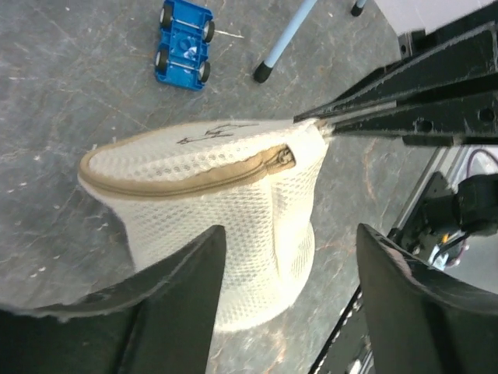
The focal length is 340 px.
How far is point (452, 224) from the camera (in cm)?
54.4
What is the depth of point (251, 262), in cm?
20.2
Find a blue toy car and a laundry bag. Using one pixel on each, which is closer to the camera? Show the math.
Blue toy car: at (186, 19), depth ≈ 38.5 cm
Laundry bag: at (191, 177), depth ≈ 16.5 cm
Depths: 16.5 < 38.5
Closer to the camera: laundry bag
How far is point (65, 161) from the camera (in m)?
0.32
